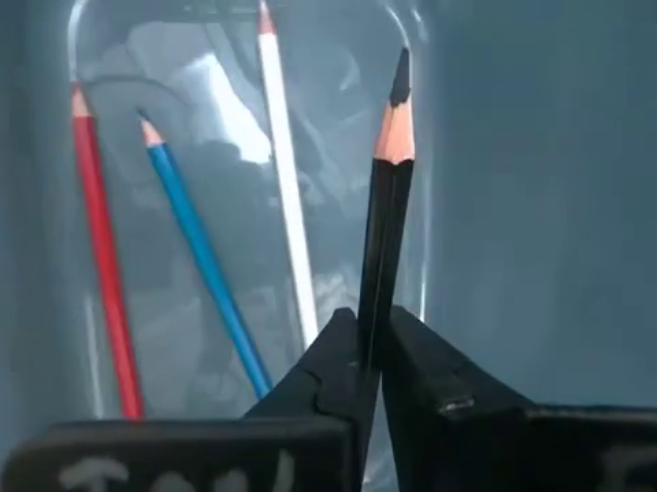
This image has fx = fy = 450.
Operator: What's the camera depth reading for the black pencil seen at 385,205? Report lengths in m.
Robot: 0.081
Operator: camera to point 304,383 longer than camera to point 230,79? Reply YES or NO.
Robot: NO
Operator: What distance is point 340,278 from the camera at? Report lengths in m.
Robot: 0.194
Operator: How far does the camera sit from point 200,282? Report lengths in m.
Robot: 0.180
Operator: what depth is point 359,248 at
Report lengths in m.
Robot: 0.194
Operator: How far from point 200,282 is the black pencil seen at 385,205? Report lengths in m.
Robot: 0.120
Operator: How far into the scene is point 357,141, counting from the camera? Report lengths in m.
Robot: 0.186
